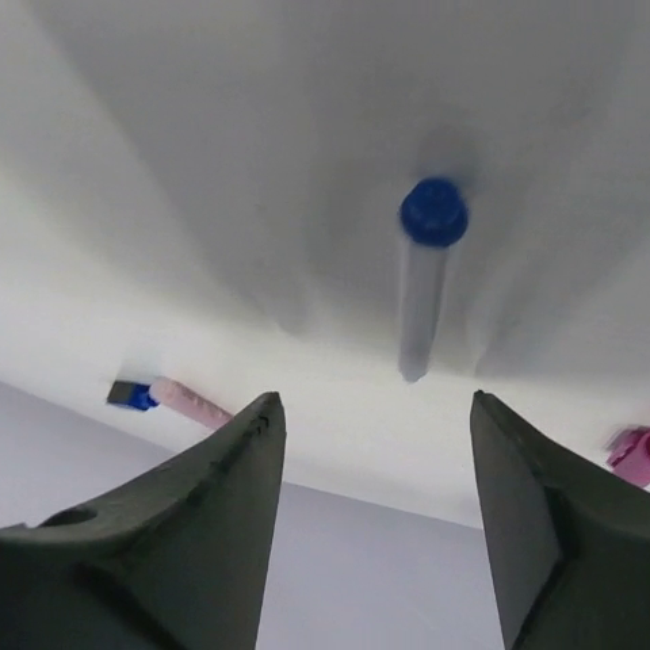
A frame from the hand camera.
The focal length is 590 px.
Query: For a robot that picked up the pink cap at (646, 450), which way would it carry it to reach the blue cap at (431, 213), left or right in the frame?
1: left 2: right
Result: 1
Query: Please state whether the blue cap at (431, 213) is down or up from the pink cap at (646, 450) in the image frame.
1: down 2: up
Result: 2
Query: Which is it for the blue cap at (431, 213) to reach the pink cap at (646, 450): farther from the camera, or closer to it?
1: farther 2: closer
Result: 1
